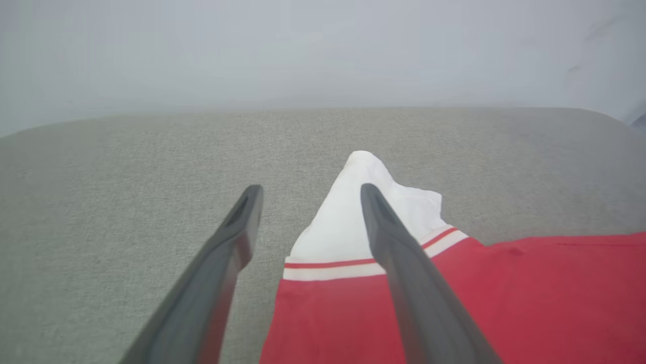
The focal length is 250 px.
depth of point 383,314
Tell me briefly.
From the lens, point 383,314 is about 17.3 centimetres away.
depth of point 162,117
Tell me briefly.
From the lens, point 162,117 is about 34.4 centimetres away.
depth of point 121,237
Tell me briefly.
From the lens, point 121,237 is about 20.6 centimetres away.
